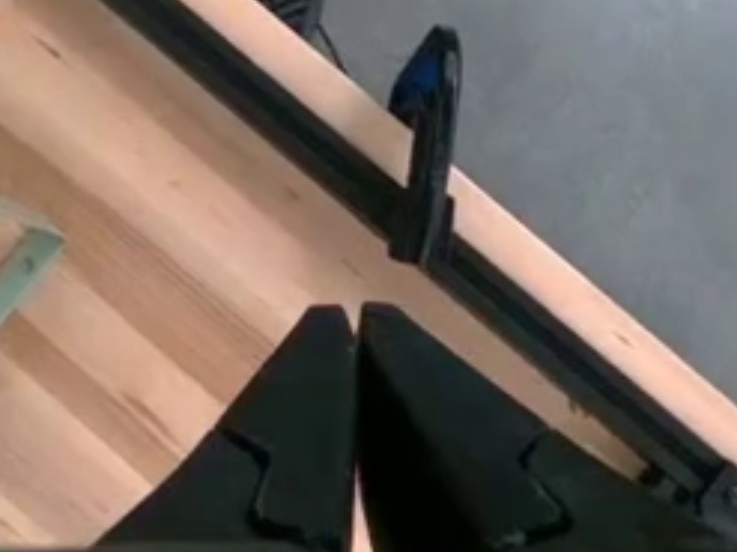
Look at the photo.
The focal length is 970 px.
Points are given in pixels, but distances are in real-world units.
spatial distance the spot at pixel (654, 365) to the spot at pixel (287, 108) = 188 mm
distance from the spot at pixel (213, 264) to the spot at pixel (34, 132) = 97 mm
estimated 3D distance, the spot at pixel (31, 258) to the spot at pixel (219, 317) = 84 mm
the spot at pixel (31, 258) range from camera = 401 mm
